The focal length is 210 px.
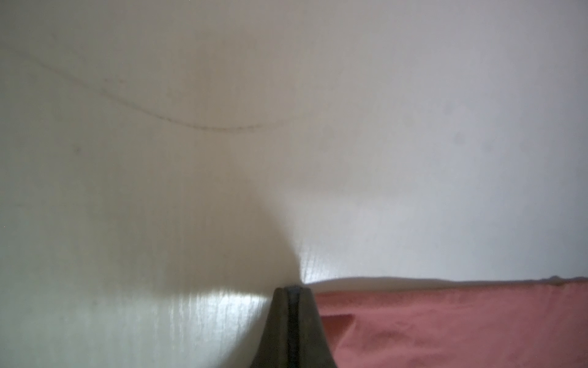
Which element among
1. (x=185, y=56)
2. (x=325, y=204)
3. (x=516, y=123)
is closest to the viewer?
(x=185, y=56)

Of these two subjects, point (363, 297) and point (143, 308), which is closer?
point (143, 308)

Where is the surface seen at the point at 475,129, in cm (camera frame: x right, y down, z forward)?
(9.6, -2.6, 10.7)

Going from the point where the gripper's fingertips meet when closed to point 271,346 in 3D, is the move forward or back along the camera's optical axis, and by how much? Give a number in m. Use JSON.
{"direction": "back", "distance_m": 0.032}

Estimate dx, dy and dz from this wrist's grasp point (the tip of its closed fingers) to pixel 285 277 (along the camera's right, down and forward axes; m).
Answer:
(-0.003, -0.009, 0.004)

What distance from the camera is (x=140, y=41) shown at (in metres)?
0.062

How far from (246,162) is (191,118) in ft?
0.077

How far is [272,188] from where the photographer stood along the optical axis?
0.279 ft

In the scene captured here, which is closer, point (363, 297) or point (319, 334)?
point (319, 334)

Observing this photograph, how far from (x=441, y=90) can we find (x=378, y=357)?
0.485 ft

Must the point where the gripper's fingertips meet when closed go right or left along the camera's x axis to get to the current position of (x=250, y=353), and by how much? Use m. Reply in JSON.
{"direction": "left", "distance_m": 0.021}

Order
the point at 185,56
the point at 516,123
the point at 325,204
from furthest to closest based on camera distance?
1. the point at 516,123
2. the point at 325,204
3. the point at 185,56

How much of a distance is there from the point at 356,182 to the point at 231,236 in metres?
0.060

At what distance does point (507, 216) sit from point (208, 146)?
7.16 inches

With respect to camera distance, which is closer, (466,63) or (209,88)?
(209,88)

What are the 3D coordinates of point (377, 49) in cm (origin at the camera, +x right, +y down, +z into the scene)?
(3.4, -5.0, 8.3)

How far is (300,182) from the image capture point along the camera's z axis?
0.288 feet

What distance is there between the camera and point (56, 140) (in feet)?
0.205

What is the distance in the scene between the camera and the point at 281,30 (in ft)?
0.236

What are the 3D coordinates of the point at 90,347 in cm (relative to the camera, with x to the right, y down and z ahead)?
(-8.0, 6.0, 8.1)

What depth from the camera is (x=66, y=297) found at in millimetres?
74

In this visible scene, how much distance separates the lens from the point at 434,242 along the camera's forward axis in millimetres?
119

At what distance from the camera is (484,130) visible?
109 millimetres

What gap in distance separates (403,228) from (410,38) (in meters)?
0.084

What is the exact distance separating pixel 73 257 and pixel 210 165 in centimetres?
5.5

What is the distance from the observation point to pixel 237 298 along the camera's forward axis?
0.306 ft

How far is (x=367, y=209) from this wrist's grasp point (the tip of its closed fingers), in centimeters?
5.4
